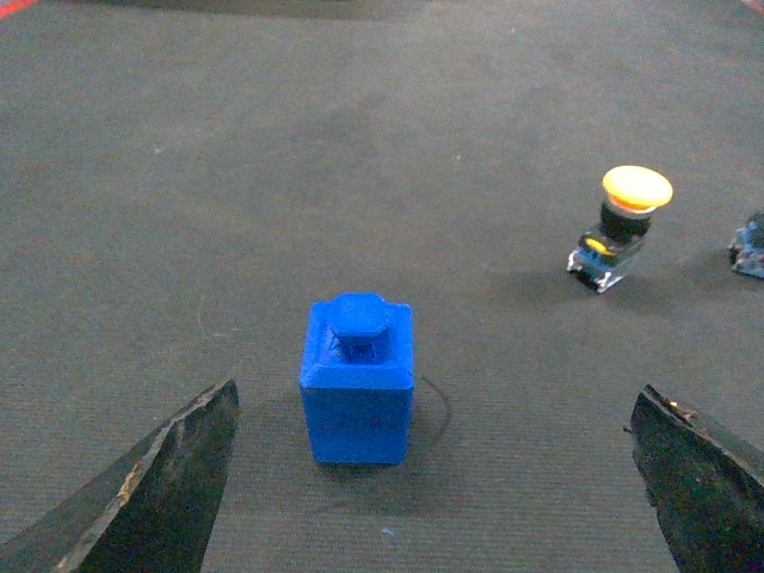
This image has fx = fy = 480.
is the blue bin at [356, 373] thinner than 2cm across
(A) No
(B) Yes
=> (A)
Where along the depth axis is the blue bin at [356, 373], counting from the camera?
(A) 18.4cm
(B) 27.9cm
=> (A)
